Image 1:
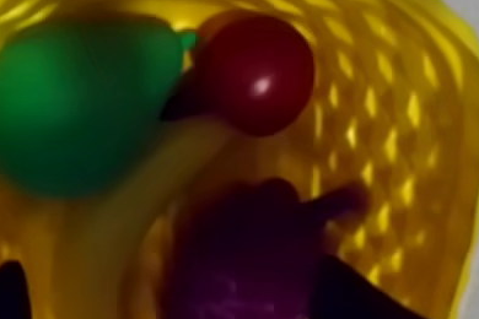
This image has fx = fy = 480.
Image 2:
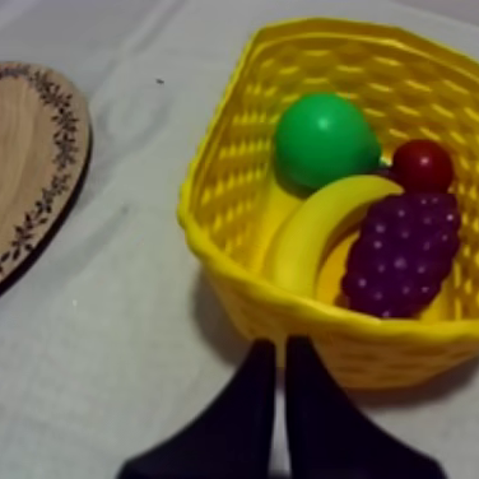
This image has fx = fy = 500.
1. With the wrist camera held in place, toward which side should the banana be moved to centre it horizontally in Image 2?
left
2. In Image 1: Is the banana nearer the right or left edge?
left
